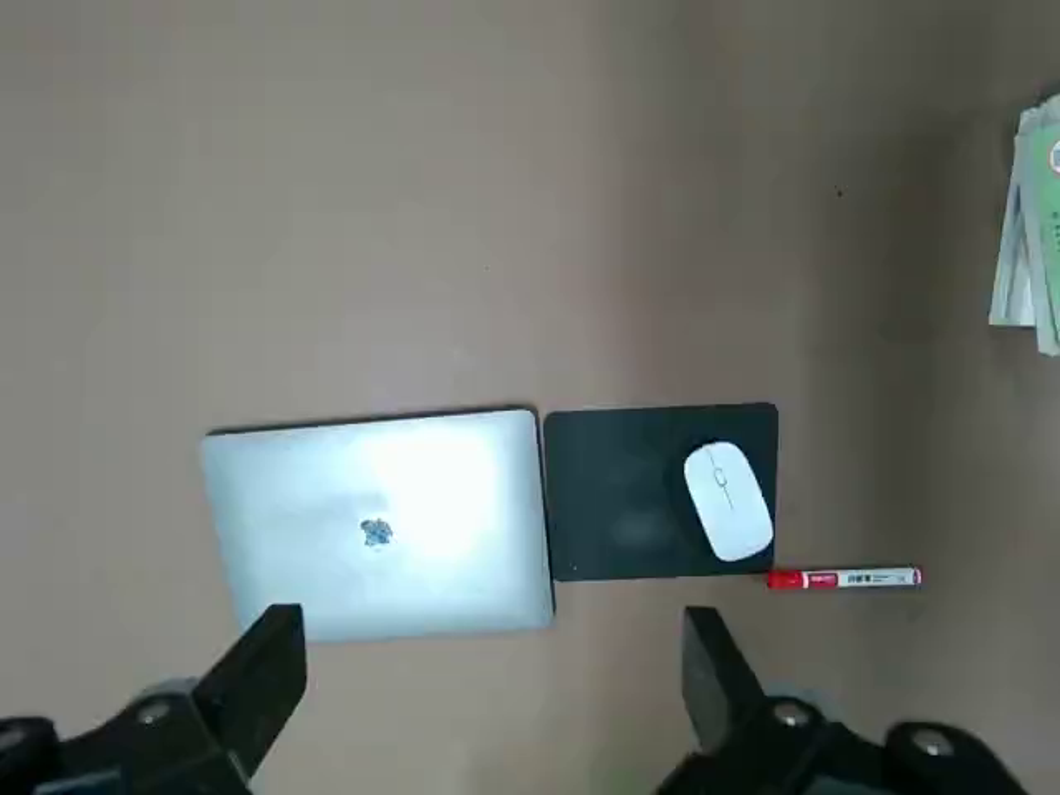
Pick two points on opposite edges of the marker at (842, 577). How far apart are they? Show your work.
Actual size ≈ 14.3 cm
Edge pixels: (767, 579), (921, 576)
Size in pixels = √((921 - 767)² + (579 - 576)²) = 154 px
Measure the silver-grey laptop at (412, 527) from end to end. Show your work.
Actual size ≈ 30.2 cm
Edge pixels: (220, 543), (544, 517)
Size in pixels = √((544 - 220)² + (543 - 517)²) = 325 px
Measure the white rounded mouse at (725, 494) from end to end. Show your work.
Actual size ≈ 11.1 cm
Edge pixels: (706, 444), (749, 555)
Size in pixels = √((749 - 706)² + (555 - 444)²) = 119 px
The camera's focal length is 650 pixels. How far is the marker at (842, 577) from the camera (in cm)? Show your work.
Depth = focal length × actual size / size in pixels = 650 × 14.3 / 154 = 60.4 cm
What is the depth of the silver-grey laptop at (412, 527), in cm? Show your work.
Depth = focal length × actual size / size in pixels = 650 × 30.2 / 325 = 60.4 cm
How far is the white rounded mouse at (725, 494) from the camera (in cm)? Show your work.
Depth = focal length × actual size / size in pixels = 650 × 11.1 / 119 = 60.6 cm
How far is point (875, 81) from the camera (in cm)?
51.1
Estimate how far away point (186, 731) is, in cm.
9.1
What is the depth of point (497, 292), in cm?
55.1
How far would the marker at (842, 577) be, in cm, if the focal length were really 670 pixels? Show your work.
Depth = focal length × actual size / size in pixels = 670 × 14.3 / 154 = 62.2 cm
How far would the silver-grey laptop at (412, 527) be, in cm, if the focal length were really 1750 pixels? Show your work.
Depth = focal length × actual size / size in pixels = 1750 × 30.2 / 325 = 162.6 cm
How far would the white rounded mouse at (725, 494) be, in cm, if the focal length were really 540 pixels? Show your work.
Depth = focal length × actual size / size in pixels = 540 × 11.1 / 119 = 50.4 cm
